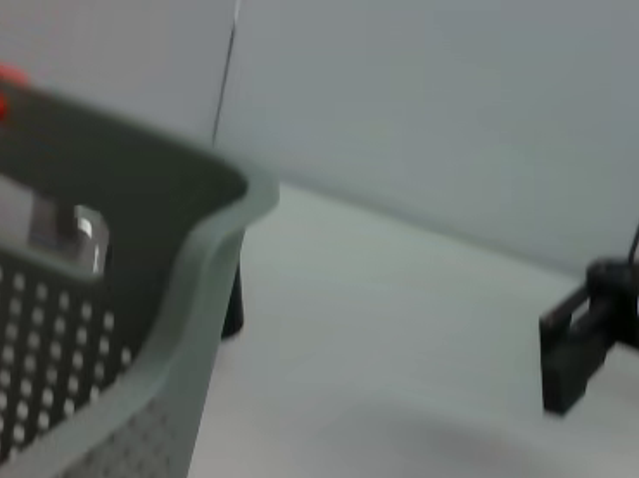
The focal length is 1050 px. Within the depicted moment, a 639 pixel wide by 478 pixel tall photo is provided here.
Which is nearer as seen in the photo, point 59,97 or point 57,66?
point 59,97

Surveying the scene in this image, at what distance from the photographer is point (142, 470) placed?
30.5 cm

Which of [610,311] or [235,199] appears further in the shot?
[610,311]

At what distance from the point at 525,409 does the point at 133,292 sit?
0.33 m

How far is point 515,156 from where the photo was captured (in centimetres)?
86.9

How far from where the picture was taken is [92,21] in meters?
0.71

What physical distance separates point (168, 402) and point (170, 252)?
6.9 cm

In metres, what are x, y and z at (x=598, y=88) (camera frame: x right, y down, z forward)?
(0.223, -0.121, 0.831)

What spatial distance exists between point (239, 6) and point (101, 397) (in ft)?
2.32

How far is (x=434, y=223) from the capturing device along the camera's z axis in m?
0.91

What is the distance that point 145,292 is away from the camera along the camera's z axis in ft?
1.22

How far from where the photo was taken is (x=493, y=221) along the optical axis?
35.08 inches

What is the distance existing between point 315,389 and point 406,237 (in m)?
0.29

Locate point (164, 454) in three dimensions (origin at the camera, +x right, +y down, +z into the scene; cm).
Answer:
(-4.6, 6.4, 31.8)

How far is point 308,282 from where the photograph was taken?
29.34 inches

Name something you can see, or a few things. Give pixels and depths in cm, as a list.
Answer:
- bin [28, 359]: 40.4 cm

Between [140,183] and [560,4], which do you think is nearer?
[140,183]

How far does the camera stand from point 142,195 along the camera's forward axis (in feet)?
1.18
